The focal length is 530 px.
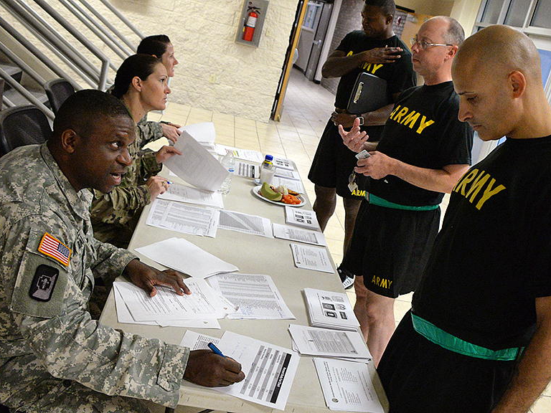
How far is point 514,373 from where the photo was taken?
49.7 inches

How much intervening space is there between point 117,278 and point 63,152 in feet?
1.62

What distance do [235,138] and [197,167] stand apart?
14.3 feet

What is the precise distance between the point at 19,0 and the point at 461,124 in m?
3.88

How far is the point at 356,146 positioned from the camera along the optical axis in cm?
235

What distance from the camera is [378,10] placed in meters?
3.26

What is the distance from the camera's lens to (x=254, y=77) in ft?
26.5

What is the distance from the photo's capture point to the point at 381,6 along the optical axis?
10.6 feet

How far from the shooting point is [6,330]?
139cm

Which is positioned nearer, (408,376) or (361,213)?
(408,376)

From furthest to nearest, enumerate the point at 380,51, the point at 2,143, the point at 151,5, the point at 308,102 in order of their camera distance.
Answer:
the point at 308,102 → the point at 151,5 → the point at 380,51 → the point at 2,143

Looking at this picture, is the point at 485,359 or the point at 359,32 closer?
the point at 485,359

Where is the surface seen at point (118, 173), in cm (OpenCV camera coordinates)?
(-47, -10, 161)

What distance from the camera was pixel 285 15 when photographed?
7.76 metres

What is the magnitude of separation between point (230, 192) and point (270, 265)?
799 millimetres

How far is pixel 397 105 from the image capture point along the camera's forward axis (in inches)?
97.6

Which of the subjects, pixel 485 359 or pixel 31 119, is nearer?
pixel 485 359

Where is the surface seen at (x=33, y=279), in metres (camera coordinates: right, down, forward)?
(-0.56, 0.17, 1.25)

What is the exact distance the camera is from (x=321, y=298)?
6.11 feet

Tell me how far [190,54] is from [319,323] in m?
6.81

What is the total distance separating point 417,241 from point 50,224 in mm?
1620

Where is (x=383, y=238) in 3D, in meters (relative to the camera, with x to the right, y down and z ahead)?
(0.50, 0.15, 2.40)

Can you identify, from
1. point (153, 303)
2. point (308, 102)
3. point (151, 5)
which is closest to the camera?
point (153, 303)
